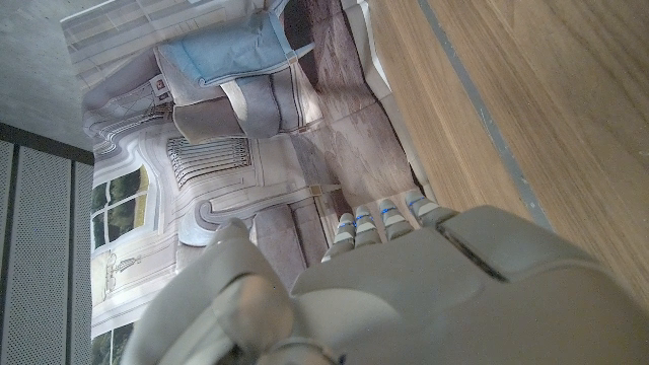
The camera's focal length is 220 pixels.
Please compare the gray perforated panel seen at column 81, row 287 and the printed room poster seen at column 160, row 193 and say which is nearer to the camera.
the printed room poster

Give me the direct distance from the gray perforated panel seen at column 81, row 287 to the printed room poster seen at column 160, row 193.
0.990 metres

